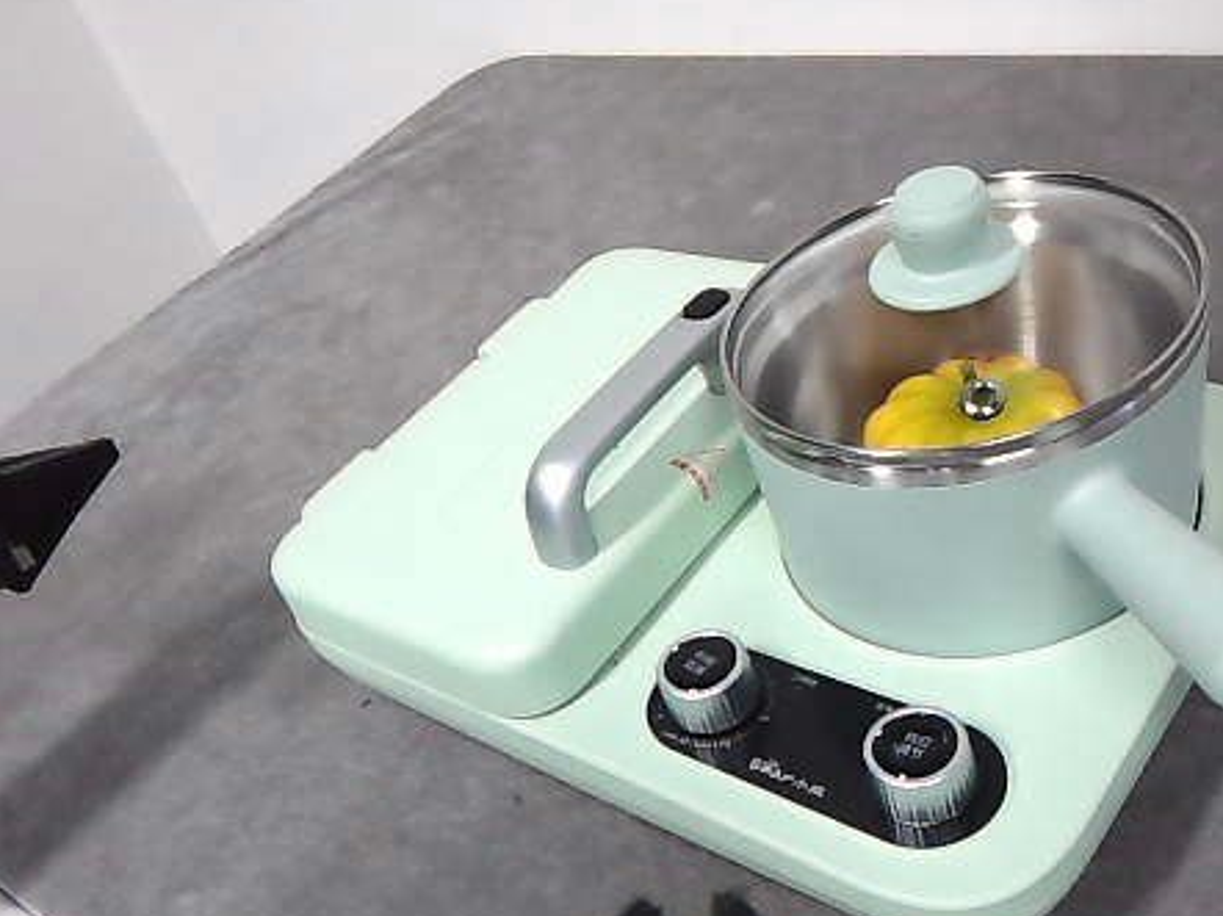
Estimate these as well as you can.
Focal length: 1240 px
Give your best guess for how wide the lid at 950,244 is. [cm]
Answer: About 10.0 cm
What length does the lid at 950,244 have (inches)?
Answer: About 6.1 in
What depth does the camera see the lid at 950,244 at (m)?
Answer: About 0.387 m
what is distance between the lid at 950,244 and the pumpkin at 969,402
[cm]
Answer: About 5.3 cm
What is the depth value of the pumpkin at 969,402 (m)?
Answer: About 0.414 m
